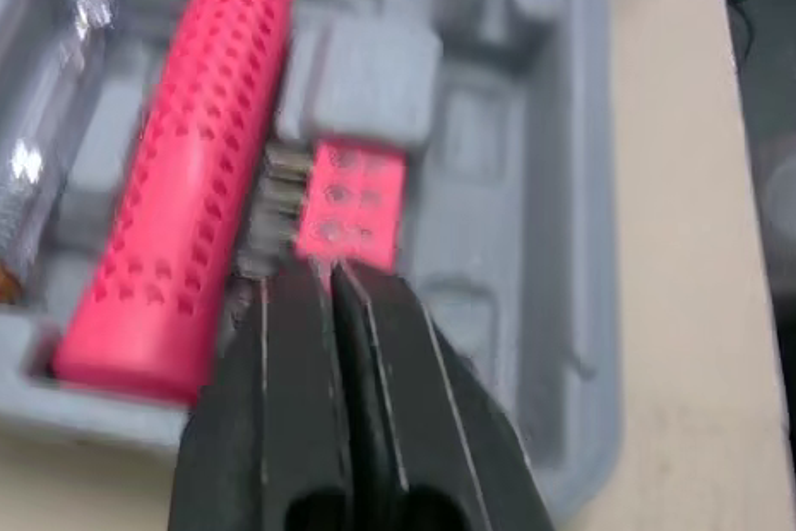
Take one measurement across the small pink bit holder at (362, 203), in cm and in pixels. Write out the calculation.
True size ≈ 1.6 cm
Edges: (305, 194), (401, 210)
Size in the image = √((401 - 305)² + (210 - 194)²) = 97 px
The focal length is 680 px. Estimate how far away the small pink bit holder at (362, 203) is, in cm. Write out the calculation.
Depth = focal length · true size / size in the image = 680 · 1.6 / 97 = 11.2 cm
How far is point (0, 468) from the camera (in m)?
0.112
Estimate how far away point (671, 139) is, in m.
0.155
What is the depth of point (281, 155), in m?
0.121
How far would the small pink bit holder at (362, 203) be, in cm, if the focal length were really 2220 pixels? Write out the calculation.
Depth = focal length · true size / size in the image = 2220 · 1.6 / 97 = 36.6 cm
